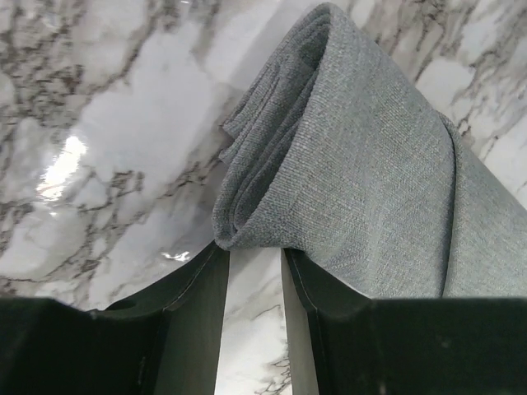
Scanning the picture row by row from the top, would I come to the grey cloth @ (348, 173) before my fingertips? yes
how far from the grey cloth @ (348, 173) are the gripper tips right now roughly 54 millimetres
